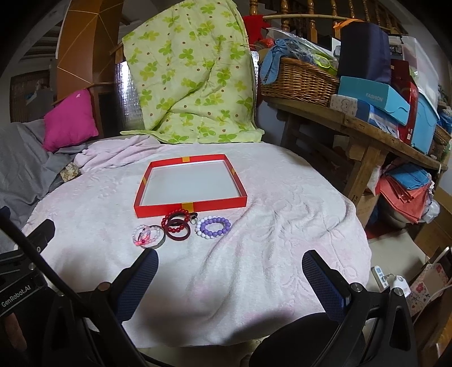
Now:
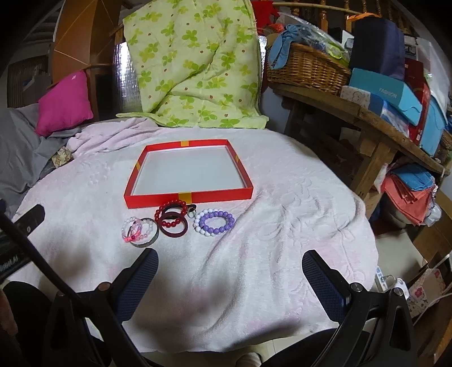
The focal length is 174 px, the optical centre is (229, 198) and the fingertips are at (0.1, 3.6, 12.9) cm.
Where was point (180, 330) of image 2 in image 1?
[184, 320]
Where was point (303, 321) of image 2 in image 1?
[297, 313]
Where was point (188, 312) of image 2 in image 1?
[191, 303]
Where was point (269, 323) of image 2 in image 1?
[265, 314]
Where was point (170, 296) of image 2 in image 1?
[176, 290]
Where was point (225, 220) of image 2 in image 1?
[223, 224]
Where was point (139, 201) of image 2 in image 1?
[147, 211]
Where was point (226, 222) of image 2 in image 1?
[223, 226]
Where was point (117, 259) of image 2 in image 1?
[130, 260]
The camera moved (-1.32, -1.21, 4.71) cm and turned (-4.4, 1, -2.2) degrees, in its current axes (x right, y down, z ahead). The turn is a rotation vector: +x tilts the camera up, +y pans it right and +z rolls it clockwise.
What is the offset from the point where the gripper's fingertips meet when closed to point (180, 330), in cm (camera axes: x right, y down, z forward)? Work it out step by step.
In image 1: (184, 320)
Lens distortion: too large to triangulate
Estimated depth ≈ 17.5 cm
Right of the camera ≈ -6.4 cm
Down from the camera ≈ 17.4 cm
Offset = (right, down, depth) - fingertips = (-6.4, 17.4, 17.5) - (0.1, 3.6, 12.9) = (-6.5, 13.8, 4.6) cm
Would the fingertips close on that exact spot? no
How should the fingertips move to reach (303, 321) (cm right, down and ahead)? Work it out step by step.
In image 1: (297, 313)
Lens distortion: too large to triangulate
Estimated depth ≈ 19.8 cm
Right of the camera ≈ 11.3 cm
Down from the camera ≈ 18.7 cm
Offset = (right, down, depth) - fingertips = (11.3, 18.7, 19.8) - (0.1, 3.6, 12.9) = (11.2, 15.1, 6.9) cm
Would the fingertips close on that exact spot? no
